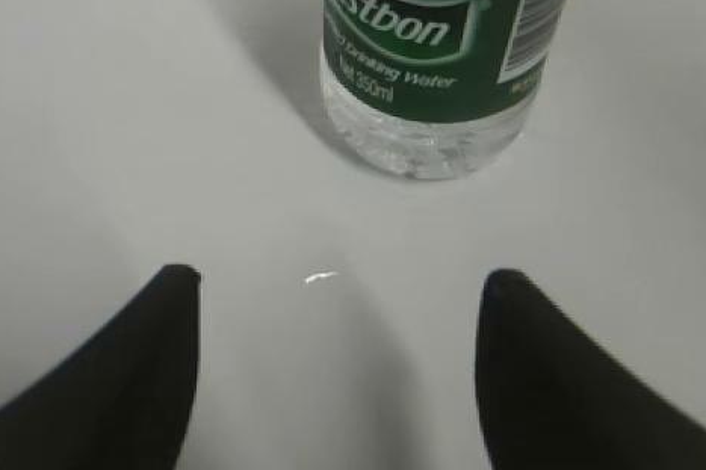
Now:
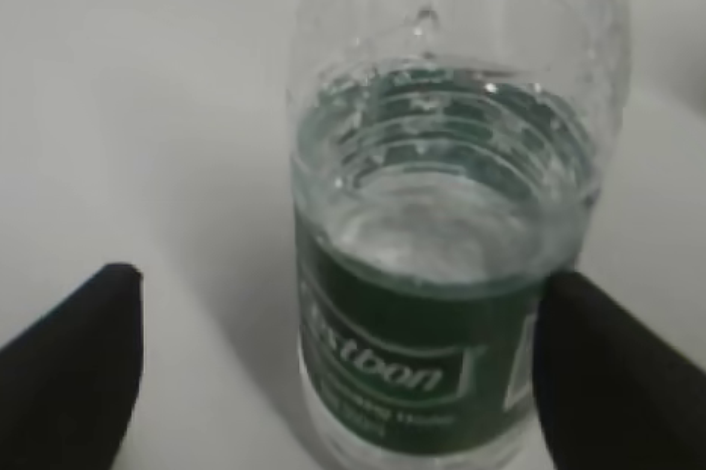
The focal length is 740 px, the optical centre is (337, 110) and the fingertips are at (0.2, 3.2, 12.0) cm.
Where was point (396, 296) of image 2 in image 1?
out of view
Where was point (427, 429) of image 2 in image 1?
[430, 91]
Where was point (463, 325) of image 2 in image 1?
out of view
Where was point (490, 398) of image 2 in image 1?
[489, 61]
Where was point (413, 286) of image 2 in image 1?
out of view
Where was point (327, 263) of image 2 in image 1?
out of view
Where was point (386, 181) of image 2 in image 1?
out of view
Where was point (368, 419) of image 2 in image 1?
[379, 83]
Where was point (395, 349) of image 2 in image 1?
[409, 0]
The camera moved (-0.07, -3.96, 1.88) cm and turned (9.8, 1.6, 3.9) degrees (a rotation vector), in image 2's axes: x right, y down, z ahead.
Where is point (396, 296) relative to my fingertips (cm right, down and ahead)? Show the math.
Same point in image 1: out of view, so can't triangulate
Depth: about 12.3 cm
Right of the camera = (x - centre x) * depth / focal length = (396 - 337) * 12.3 / 740 = 1.0 cm
Down from the camera = (y - centre y) * depth / focal length = (296 - 110) * 12.3 / 740 = 3.1 cm
From the fingertips = (right, down, depth) - fingertips = (1.0, 3.1, 12.3) - (0.2, 3.2, 12.0) = (0.8, -0.1, 0.3) cm
Between the fingers? yes
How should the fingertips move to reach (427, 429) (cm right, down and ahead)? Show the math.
Same point in image 1: (430, 91)
Lens distortion: small
Corrected for the turn = (430, 91) rotated by (-9.8, -1.6, -3.9) degrees = (413, 212)
Disparity in y = 212 - 429 = -217 px
Pixels from centre = 212 - 110 = 102 px
Depth = (focal length * move down - pixels from centre * move ahead) / disparity = (740 * (-3.96) - 102 * 1.88) / (-217) = (-2930.4 - 191.76) / (-217) = -3122.16 / (-217) = 14.4 cm
Right of the camera = (x - centre x) * depth / focal length = (427 - 337) * 14.4 / 740 = 1.8 cm
Down from the camera = (y - centre y) * depth / focal length = (429 - 110) * 14.4 / 740 = 6.2 cm
From the fingertips = (right, down, depth) - fingertips = (1.8, 6.2, 14.4) - (0.2, 3.2, 12.0) = (1.6, 3.0, 2.4) cm
Between the fingers? no
